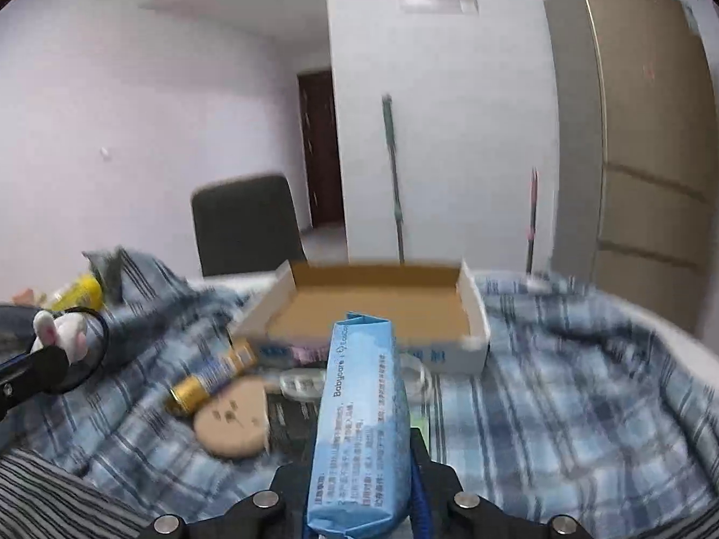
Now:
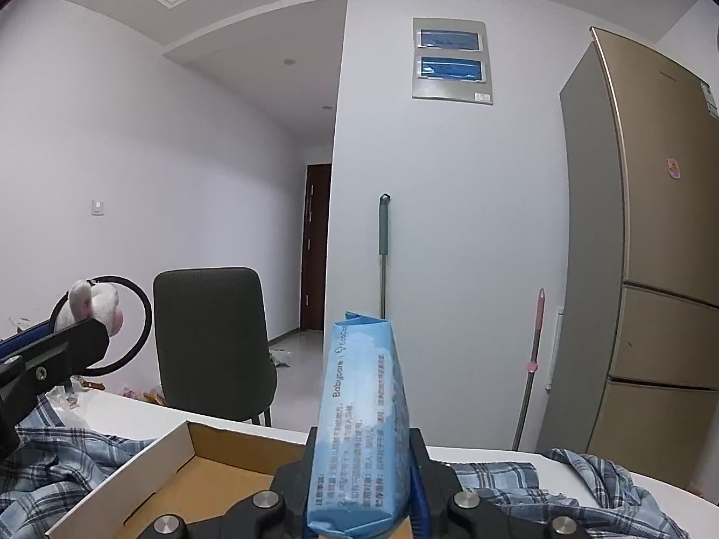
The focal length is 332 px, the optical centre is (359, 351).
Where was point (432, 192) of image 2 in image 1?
[430, 90]
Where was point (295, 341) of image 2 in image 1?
[310, 237]
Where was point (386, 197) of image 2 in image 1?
[388, 98]
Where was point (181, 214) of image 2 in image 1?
[185, 142]
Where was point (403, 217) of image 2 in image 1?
[405, 113]
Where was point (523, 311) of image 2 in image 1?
[522, 189]
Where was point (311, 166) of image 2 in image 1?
[302, 75]
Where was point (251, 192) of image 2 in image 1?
[246, 108]
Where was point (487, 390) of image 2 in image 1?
[496, 259]
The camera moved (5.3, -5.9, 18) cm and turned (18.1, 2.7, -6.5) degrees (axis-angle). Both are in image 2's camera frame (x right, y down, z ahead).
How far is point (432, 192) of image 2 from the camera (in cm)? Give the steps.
Same point in image 1: (430, 90)
Lens distortion: too large to triangulate
Depth ≈ 113.2 cm
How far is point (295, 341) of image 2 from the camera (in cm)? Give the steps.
Same point in image 1: (310, 237)
Lens distortion: small
Without the rotation = (310, 237) rotated by (-18.1, -2.7, 6.5) degrees = (304, 340)
Disparity in x = 304 − 295 = 9 px, too small to triangulate
Depth ≈ 380.6 cm
